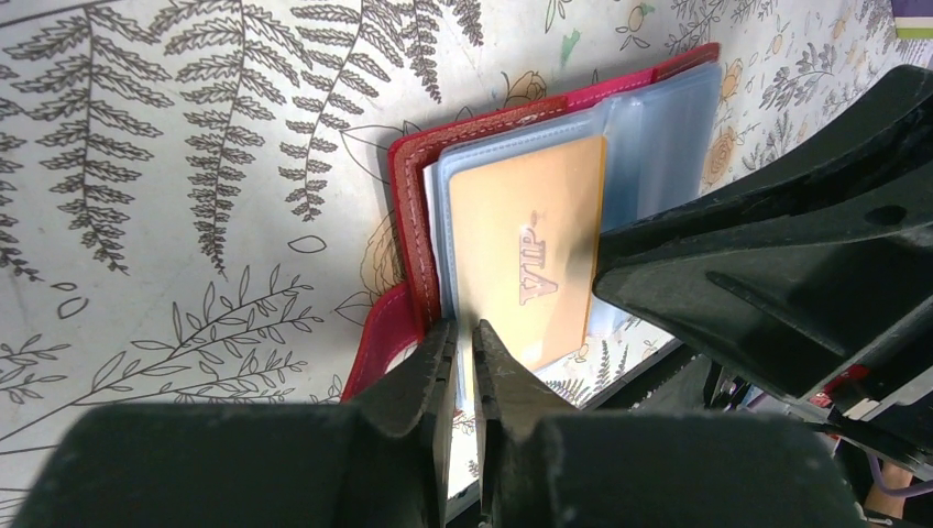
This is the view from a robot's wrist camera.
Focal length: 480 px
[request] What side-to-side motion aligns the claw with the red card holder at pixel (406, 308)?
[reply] 1.6 cm left.
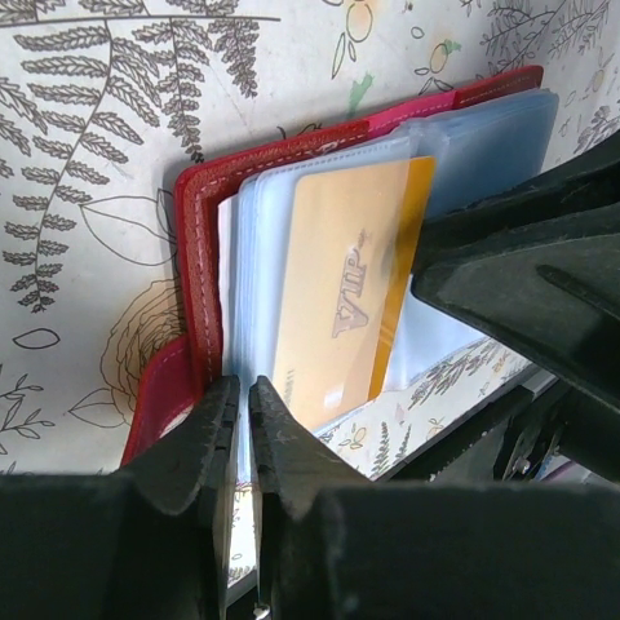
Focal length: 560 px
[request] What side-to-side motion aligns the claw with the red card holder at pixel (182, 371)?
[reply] 1.4 cm left.
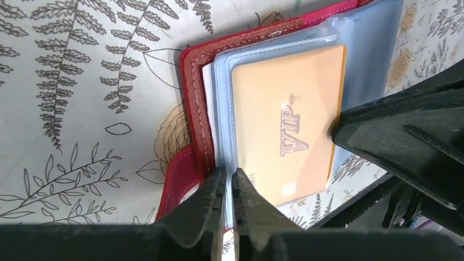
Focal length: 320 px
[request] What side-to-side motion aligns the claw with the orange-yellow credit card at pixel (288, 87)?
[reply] 2.7 cm right.
